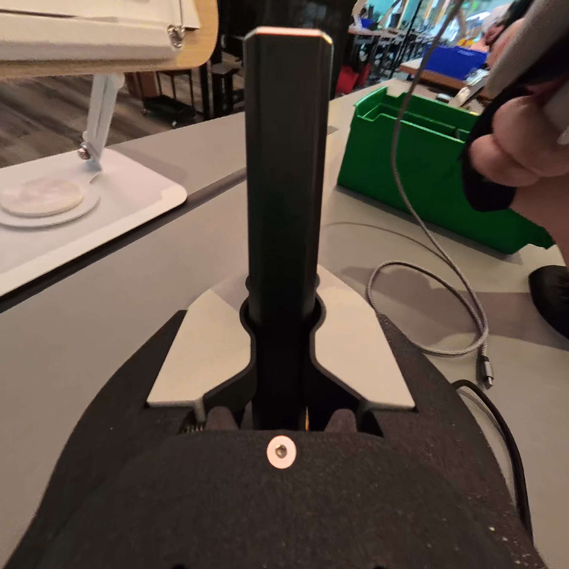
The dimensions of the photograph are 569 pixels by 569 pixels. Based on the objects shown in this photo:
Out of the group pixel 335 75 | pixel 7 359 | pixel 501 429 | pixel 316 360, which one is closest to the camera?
pixel 316 360

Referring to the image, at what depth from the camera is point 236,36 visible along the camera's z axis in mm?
2097

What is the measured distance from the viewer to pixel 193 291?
204mm

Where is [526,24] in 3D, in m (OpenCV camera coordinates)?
(0.082, -0.088, 0.081)

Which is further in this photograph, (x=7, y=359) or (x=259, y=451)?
(x=7, y=359)

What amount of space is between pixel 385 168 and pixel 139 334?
343mm

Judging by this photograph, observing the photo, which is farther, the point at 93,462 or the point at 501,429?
the point at 501,429

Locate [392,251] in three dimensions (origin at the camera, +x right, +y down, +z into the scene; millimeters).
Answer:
(131, -40, 289)

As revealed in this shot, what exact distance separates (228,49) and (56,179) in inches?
110.74

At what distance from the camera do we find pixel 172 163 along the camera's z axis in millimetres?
328

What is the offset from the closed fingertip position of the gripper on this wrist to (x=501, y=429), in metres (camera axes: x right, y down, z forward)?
(0.159, 0.114, 0.030)

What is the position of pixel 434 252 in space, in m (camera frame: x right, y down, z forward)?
(0.190, -0.040, 0.303)

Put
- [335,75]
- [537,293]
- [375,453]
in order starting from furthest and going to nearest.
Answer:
1. [335,75]
2. [537,293]
3. [375,453]

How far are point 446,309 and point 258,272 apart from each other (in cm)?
24.1

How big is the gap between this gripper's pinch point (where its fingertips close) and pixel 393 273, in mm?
171

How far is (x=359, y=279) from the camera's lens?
0.817ft

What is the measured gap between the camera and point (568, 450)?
0.566 feet

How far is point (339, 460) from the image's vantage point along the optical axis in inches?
1.89

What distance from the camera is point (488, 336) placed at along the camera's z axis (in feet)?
0.754

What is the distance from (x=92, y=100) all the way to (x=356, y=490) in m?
0.327

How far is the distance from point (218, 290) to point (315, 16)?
162.9 centimetres

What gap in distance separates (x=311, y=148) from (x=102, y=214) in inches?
10.17

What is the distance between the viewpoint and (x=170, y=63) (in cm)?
18.6

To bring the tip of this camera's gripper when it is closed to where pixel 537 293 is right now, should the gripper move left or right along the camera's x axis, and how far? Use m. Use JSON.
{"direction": "right", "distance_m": 0.292}

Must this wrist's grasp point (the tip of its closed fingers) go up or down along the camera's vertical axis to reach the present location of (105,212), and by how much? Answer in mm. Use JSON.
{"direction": "up", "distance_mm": 63}

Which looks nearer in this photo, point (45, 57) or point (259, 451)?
point (259, 451)

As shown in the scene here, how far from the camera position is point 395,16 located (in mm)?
4546
